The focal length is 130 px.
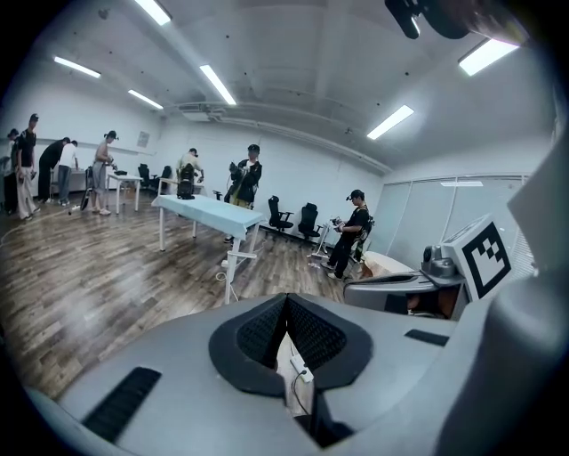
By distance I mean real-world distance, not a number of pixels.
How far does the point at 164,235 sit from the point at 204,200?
0.724 meters

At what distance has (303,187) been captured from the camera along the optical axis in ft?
12.129

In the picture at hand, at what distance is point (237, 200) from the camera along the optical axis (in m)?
2.223

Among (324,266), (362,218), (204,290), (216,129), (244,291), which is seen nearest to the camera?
(204,290)

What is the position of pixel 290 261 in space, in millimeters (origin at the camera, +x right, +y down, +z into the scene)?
(86, 622, 2463)

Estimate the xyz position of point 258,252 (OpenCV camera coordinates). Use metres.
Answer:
(-0.503, 0.448, 2.416)

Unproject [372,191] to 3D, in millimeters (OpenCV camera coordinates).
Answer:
(2668, -1135, 3616)

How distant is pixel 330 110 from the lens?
102.02 inches

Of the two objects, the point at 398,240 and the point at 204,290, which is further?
the point at 398,240

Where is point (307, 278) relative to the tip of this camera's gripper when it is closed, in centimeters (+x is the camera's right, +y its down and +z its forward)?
(33.7, 75.3, 195.7)

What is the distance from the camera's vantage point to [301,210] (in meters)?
3.672

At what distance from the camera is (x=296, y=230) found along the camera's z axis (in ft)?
12.704

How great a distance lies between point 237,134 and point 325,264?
4.393m

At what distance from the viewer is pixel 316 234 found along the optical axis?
3479 mm

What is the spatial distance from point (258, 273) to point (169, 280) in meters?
1.095

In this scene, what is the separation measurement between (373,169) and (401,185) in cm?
121.1

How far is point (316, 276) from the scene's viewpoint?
220.8cm

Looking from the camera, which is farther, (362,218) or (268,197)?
(268,197)

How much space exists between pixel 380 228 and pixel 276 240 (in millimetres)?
2726

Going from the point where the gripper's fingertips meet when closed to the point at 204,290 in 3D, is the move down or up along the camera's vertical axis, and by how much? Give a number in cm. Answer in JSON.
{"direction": "down", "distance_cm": 58.9}

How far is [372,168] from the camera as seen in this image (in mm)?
3512

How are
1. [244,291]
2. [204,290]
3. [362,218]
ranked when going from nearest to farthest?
1. [204,290]
2. [244,291]
3. [362,218]

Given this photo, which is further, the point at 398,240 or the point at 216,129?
the point at 216,129

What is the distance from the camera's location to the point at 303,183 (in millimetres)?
3680

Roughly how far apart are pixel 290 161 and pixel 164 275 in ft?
12.299

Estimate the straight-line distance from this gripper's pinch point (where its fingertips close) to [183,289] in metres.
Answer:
1.517

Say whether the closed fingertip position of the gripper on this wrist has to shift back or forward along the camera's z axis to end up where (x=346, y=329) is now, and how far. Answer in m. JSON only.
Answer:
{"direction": "back", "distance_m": 0.053}
